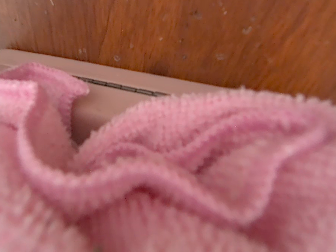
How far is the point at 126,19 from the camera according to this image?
0.09m

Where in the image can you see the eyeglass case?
(115, 98)

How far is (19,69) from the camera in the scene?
0.08m

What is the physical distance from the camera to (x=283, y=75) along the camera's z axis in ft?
0.27

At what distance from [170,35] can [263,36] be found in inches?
1.17

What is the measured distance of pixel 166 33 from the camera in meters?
0.09

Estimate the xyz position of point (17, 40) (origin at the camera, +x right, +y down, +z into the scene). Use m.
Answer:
(-0.074, -0.039, 0.113)

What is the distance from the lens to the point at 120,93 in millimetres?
91

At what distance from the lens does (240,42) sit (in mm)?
80

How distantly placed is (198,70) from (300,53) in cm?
3.2

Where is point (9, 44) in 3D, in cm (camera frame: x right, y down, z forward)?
(-8.0, -3.8, 11.7)

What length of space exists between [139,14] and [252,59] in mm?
41

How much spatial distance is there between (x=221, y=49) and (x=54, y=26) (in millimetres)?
70

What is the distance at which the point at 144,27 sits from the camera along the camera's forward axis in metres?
0.09

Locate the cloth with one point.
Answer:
(142, 199)

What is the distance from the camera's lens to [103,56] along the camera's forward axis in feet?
0.34
